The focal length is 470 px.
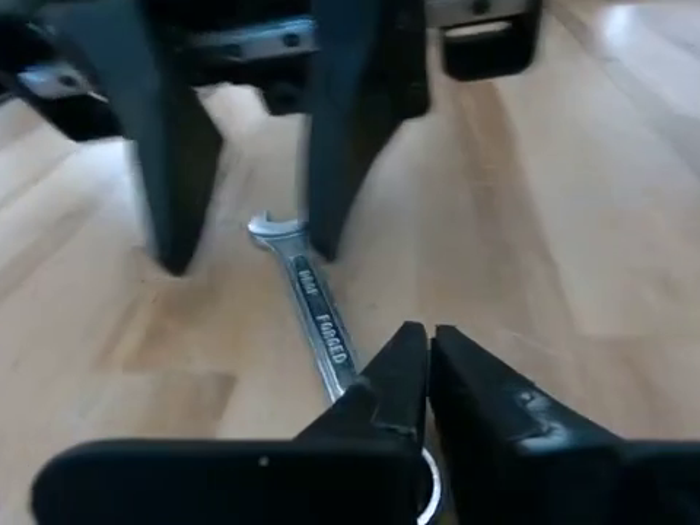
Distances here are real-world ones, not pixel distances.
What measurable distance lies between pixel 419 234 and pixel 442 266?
0.02 meters

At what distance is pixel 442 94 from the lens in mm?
280

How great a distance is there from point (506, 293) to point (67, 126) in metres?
0.17

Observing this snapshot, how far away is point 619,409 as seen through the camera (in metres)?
0.11

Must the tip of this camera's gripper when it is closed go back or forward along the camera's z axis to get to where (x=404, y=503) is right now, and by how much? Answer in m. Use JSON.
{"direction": "back", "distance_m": 0.072}

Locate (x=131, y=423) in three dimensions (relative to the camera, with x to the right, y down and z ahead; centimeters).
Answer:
(-5.8, 4.3, 13.0)

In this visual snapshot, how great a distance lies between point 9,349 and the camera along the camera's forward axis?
0.524 ft

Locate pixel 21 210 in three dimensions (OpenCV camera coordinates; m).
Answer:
(-0.154, -0.024, 0.232)

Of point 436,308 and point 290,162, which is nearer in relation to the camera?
point 436,308

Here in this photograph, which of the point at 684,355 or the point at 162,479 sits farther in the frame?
the point at 684,355

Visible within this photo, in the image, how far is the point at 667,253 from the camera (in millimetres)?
152

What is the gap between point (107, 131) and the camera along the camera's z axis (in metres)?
0.18

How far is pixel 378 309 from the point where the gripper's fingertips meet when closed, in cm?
4.2

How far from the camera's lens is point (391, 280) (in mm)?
159

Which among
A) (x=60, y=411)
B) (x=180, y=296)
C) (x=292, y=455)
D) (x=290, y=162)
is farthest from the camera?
(x=290, y=162)

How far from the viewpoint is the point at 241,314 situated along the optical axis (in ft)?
0.52

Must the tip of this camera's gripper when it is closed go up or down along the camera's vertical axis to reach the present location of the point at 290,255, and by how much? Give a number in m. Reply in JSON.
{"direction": "up", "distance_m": 0.021}

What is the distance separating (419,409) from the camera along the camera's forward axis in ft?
0.22

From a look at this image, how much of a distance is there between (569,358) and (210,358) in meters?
0.10

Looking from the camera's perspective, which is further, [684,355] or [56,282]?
[56,282]

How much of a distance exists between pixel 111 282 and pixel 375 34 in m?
0.13

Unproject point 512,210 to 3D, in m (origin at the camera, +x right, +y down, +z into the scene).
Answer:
(0.064, -0.020, 0.182)

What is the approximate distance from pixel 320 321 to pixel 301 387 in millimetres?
24

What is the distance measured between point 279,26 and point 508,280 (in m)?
0.11

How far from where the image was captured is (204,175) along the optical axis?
135 millimetres

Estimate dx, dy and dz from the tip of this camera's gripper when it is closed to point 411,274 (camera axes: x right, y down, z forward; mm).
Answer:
(3, -15, 52)

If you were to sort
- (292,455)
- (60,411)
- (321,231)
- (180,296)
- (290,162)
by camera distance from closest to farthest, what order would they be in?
(292,455), (321,231), (60,411), (180,296), (290,162)
